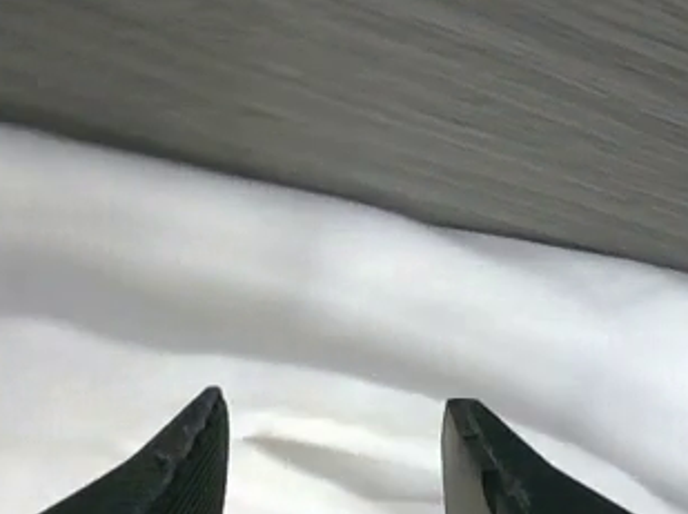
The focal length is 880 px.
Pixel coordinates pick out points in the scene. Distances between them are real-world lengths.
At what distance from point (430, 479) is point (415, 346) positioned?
0.04 meters

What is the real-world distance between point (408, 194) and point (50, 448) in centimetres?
12.5

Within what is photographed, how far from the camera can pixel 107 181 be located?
23.4 centimetres

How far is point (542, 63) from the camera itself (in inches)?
10.09

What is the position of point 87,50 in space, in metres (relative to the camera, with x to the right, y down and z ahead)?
(-0.065, -0.053, 0.228)

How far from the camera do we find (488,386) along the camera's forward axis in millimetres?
272

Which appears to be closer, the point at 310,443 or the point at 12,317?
the point at 12,317

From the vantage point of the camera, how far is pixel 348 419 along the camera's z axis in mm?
263

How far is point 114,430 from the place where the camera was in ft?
0.81

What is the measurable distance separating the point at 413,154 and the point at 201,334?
79 millimetres

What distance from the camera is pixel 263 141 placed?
0.24m

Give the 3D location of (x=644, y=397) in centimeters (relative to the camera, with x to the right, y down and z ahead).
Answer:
(10.0, 4.7, 28.5)

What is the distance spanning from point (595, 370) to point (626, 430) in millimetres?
26

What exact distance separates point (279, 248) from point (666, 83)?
12.8 cm

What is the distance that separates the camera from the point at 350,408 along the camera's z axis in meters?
0.26

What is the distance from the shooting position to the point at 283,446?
0.26m

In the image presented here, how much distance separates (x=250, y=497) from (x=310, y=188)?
3.71 inches

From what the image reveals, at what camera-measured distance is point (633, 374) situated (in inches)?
11.09

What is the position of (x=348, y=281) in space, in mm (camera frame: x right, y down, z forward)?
(1, 7, 254)

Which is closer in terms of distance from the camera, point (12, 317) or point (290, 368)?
point (12, 317)
